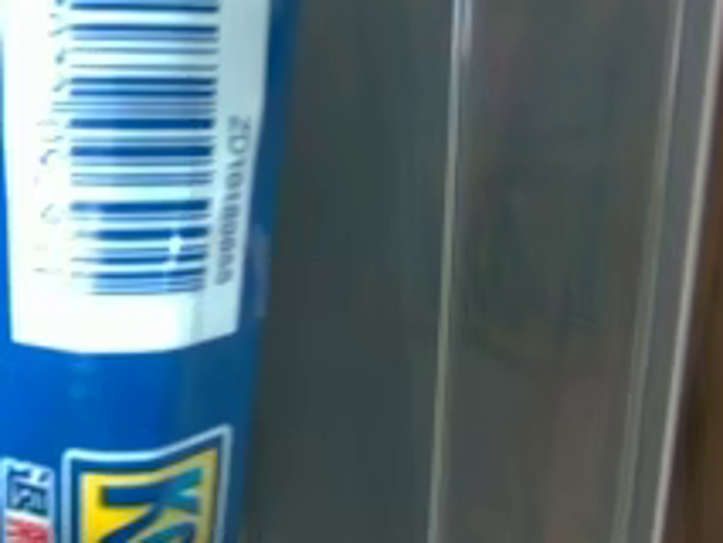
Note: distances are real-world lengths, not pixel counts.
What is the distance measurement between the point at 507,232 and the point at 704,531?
0.287ft

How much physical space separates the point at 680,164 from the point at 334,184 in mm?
69

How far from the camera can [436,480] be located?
0.750ft

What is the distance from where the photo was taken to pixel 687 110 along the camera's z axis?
0.738 feet

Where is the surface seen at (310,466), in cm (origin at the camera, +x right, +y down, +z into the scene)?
(-1.1, 3.8, 21.6)

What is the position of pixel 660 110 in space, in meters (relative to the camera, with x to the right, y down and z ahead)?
(0.053, -0.030, 0.223)

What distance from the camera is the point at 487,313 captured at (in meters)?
0.221

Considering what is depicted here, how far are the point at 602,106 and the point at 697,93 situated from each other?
1.9 centimetres

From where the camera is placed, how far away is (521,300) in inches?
8.79

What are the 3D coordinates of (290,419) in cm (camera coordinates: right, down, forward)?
(-1.4, 2.8, 21.1)

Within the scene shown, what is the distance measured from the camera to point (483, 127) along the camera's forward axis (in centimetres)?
20.9

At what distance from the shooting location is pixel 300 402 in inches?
8.32

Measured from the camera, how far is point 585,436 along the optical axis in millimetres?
239

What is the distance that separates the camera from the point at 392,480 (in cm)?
22.5

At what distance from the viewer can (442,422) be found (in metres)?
0.225
